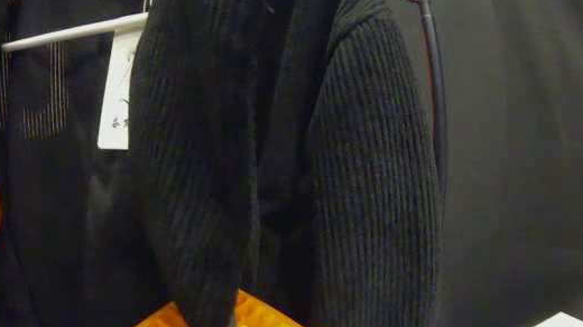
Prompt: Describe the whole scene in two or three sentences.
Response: Dark ribbed knitwear hangs in the middle of a close-up view, with another dark garment and a white tag with dark writing to its left. A pale rod crosses the upper left, and a plain dark grey surface fills the right side. Bright orange shapes show at the bottom edge, and a small white shape sits in the bottom right corner.

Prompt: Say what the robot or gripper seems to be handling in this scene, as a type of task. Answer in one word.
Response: Laundry

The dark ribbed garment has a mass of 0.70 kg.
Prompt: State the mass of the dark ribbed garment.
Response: The dark ribbed garment has a mass of 0.70 kg.

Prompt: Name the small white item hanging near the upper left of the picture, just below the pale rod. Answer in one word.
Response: Tag

Prompt: How far off is the point at (436, 80) from whoever took this picture, in centimeters? A rough figure will do.
Response: It's about 39 cm away.

